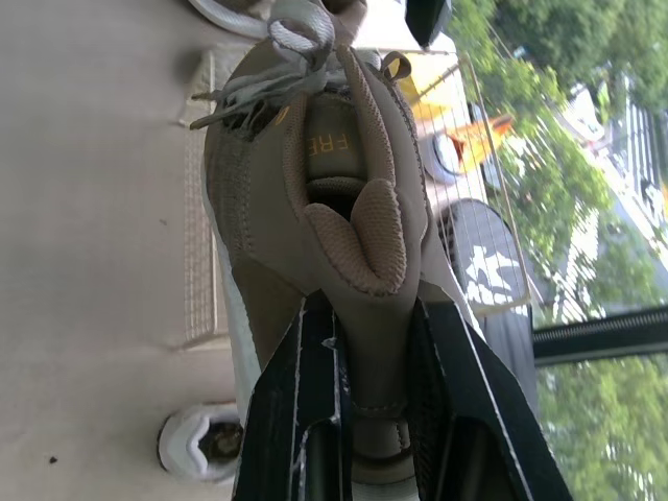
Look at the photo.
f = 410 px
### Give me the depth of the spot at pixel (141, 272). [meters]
0.375 m

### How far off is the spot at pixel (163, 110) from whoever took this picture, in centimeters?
44.4 cm

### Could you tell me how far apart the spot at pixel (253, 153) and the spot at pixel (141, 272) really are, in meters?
0.298 m

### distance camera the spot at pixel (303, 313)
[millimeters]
75 mm

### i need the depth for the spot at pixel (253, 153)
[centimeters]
12.4 cm

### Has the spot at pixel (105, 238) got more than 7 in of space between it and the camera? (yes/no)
yes

